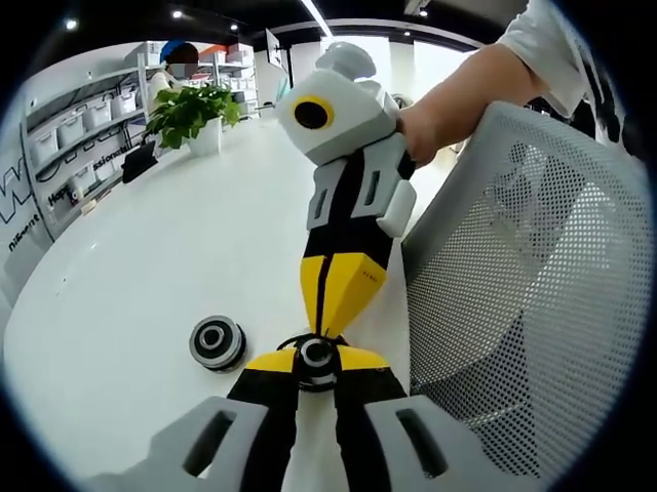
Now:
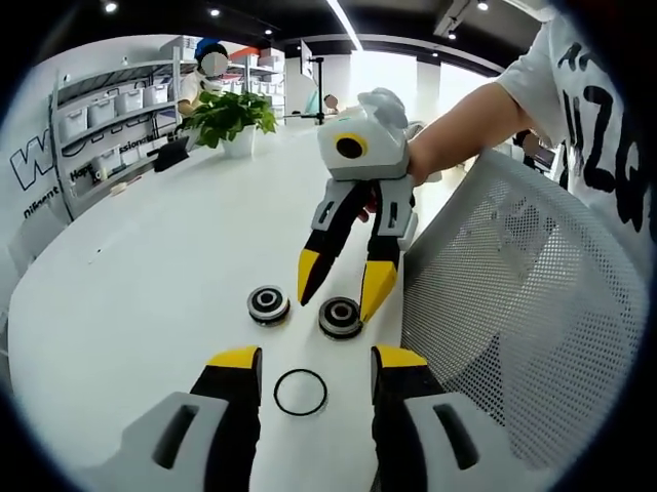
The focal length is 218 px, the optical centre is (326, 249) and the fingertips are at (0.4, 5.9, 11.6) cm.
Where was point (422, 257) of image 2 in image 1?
[426, 246]
